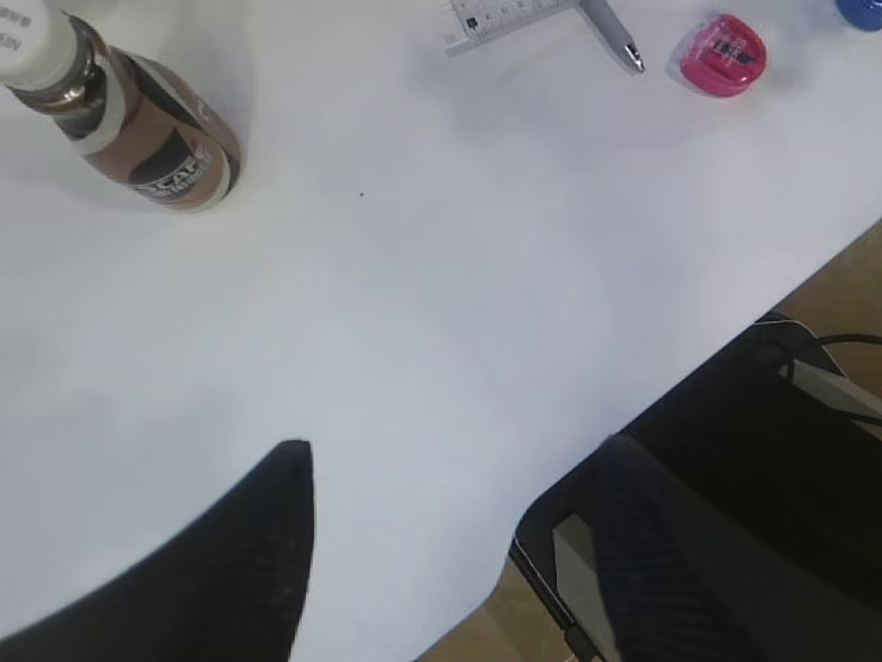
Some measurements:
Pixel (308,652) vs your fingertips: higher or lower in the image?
In the image, pixel (308,652) appears lower than the fingertips.
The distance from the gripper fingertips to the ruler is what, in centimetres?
It measures 33.4 centimeters.
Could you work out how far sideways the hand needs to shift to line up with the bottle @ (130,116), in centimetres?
Something like 13.0 centimeters left.
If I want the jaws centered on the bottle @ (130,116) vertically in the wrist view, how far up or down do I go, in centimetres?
Shift 4.6 centimeters up to line up.
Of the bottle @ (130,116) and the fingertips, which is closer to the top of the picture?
The bottle @ (130,116) is nearer the top of the picture than the fingertips.
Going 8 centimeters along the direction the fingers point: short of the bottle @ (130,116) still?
yes
